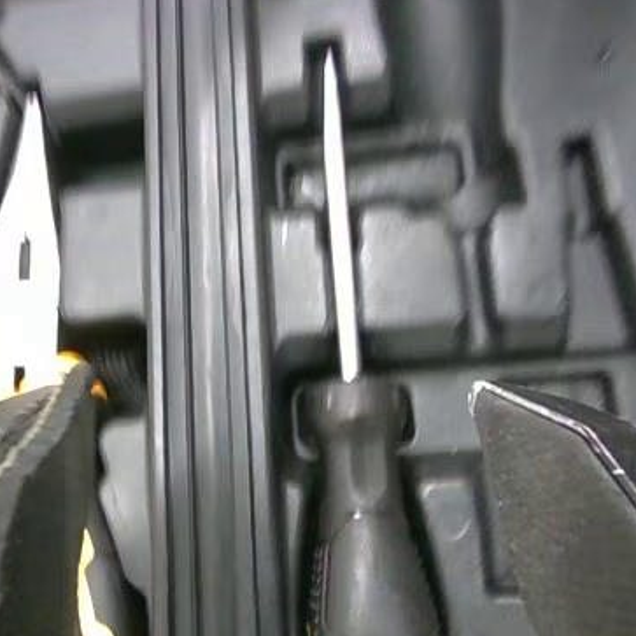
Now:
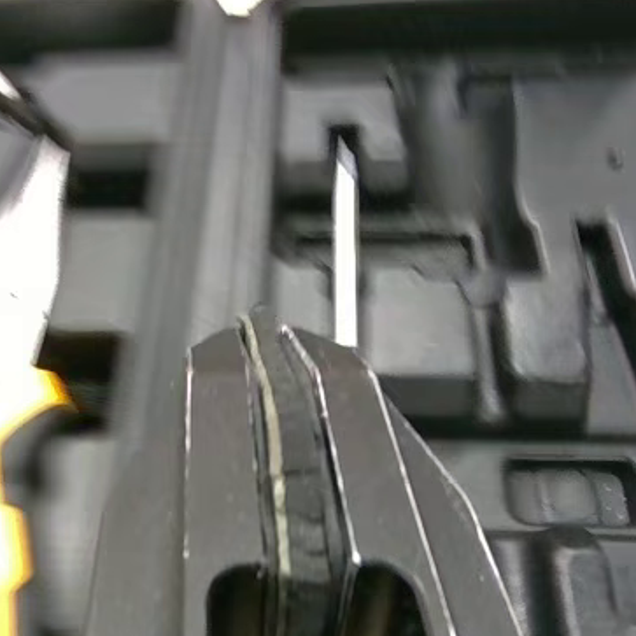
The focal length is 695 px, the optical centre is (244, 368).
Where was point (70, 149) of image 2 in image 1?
[47, 110]
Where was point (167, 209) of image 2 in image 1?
[152, 174]
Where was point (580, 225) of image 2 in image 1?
[565, 140]
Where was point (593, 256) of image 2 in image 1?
[581, 165]
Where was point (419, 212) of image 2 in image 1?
[406, 123]
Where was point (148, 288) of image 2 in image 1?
[152, 264]
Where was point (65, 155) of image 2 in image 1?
[43, 113]
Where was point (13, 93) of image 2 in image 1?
out of view
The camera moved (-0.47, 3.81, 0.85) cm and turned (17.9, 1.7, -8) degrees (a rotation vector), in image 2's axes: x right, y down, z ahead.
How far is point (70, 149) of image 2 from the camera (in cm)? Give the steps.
Same point in image 1: (47, 110)
Lens distortion: small
Without the rotation = (47, 110) rotated by (-17.9, -1.7, 8) degrees = (60, 312)
Shift in y = 312 - 149 = 163 px
Pixels from centre = 312 - 368 = -56 px
Depth = (focal length · move down - pixels from centre · move ahead) / shift = (695 · 3.81 - (-56) · 0.85) / 163 = (2647.95 - (-47.6)) / 163 = 2695.55 / 163 = 16.5 cm
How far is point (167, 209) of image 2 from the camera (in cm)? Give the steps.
Same point in image 1: (152, 174)
Lens distortion: small
Without the rotation = (152, 174) rotated by (-17.9, -1.7, 8) degrees = (147, 383)
Shift in y = 383 - 209 = 174 px
Pixels from centre = 383 - 368 = 15 px
Depth = (focal length · move down - pixels from centre · move ahead) / shift = (695 · 3.81 - 15 · 0.85) / 174 = (2647.95 - 12.75) / 174 = 2635.2 / 174 = 15.1 cm
